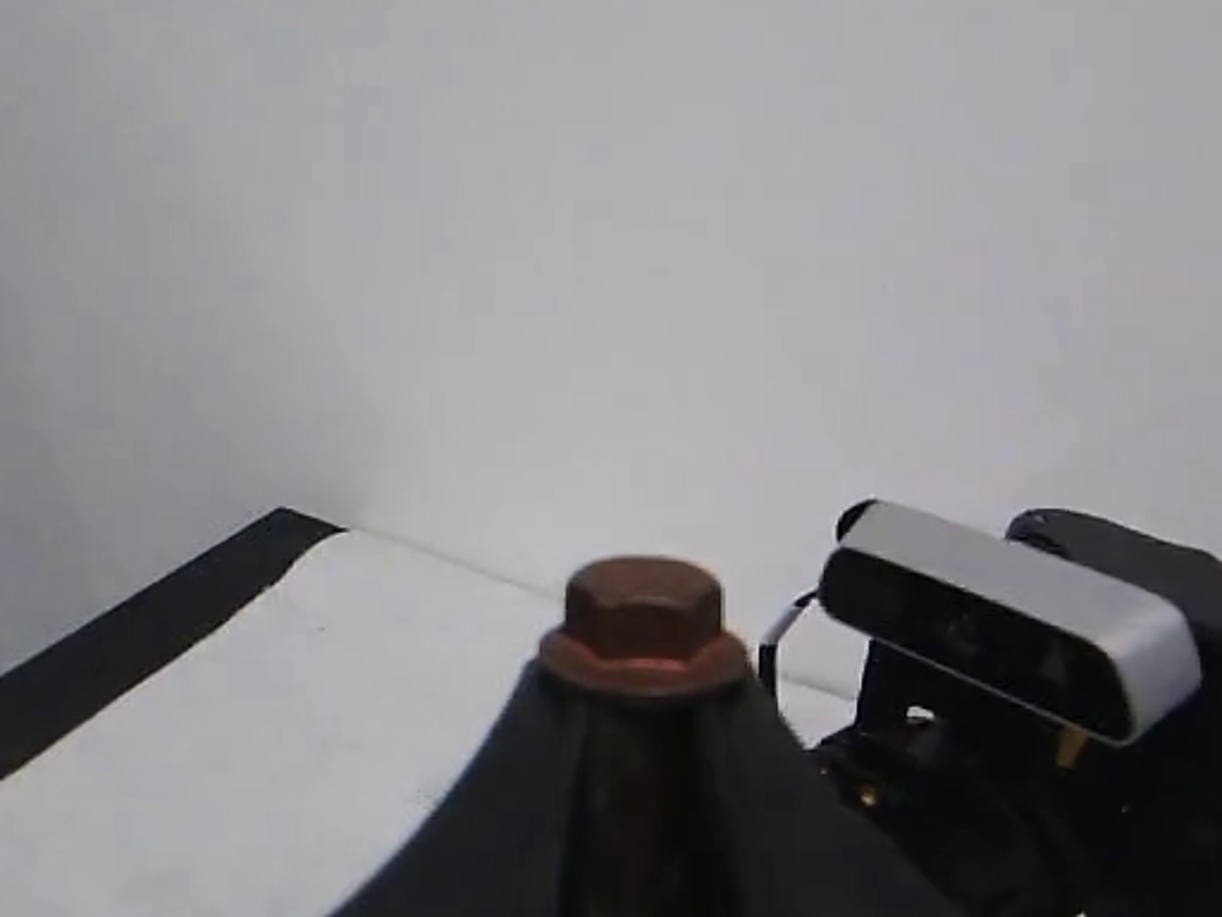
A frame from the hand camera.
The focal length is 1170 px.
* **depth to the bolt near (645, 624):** 0.11 meters
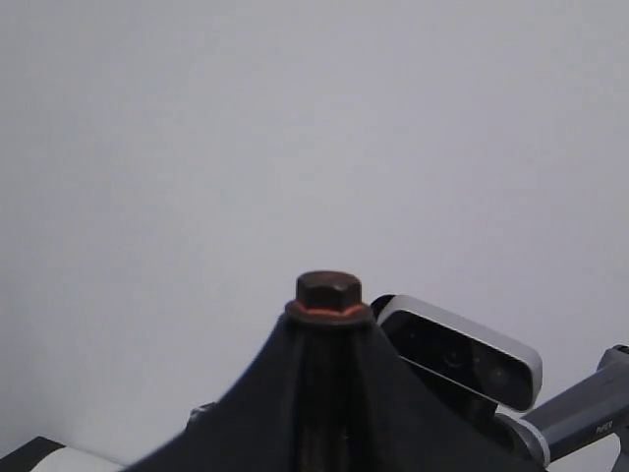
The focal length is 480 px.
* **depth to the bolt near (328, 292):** 0.11 meters
